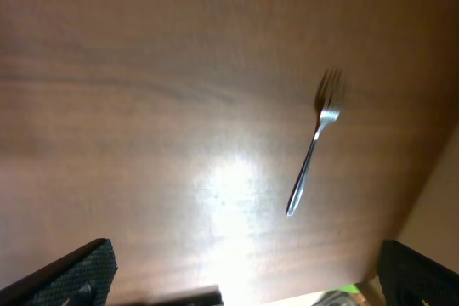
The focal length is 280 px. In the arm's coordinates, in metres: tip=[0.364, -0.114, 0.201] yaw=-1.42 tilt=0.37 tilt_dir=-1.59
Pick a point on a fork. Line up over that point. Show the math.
Fork: pixel (329, 96)
Going straight down, the gripper lands at: (168, 92)
Gap right in the image ≈ 0.187 m
Gap up in the image ≈ -0.020 m
Image right, in the arm's axes = (cos(yaw), sin(yaw)) = (cos(-1.42), sin(-1.42)) = (0.150, -0.989)
Image up, in the arm's axes = (-sin(yaw), cos(yaw)) = (0.989, 0.150)
Move = gap right · image right + gap up · image up = 0.187 · (0.150, -0.989) + (-0.020) · (0.989, 0.150) = (0.008, -0.188) m
Target = tip + move = (0.364, -0.114) + (0.008, -0.188) = (0.372, -0.302) m
Distance to move = √(0.008² + (-0.188)²) = 0.188 m
Lined up already (within 0.02 m)? 0.188 ≥ 0.02, so no
